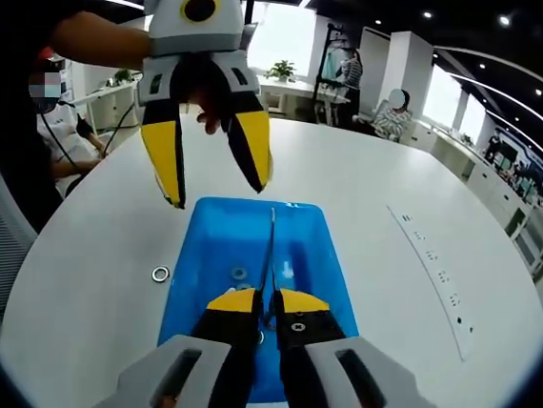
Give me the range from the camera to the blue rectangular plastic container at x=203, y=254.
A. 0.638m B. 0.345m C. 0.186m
C.
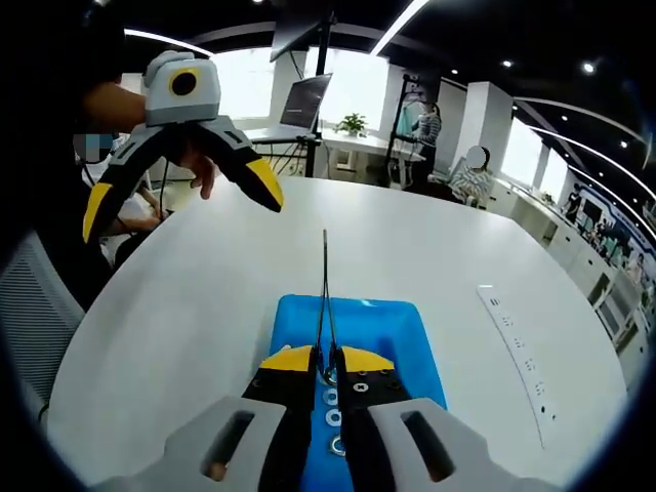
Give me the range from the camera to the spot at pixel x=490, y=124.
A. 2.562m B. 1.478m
A.
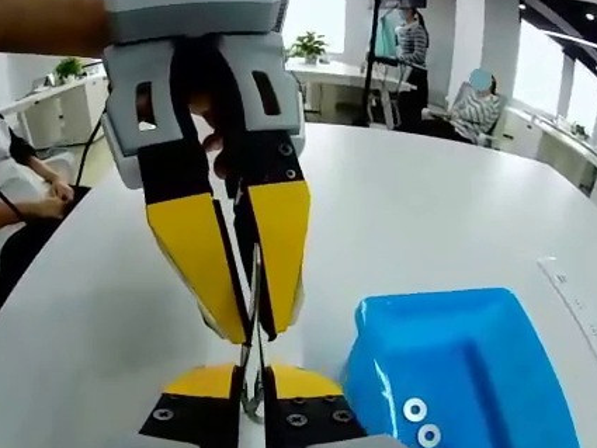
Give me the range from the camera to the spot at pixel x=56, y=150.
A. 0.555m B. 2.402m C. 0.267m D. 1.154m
B.
